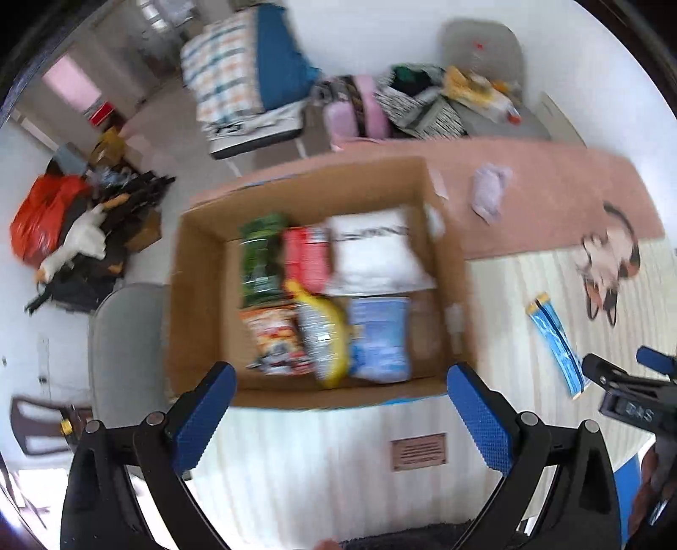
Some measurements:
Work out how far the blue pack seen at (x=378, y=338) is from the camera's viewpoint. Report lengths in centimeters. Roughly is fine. 27 cm.
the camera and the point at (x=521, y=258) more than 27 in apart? No.
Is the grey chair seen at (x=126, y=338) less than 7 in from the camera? No.
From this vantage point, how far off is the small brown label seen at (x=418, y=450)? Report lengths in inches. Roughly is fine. 11 in.
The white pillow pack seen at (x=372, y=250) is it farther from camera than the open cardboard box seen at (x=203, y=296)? No.
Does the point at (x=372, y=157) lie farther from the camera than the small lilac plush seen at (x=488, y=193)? Yes.
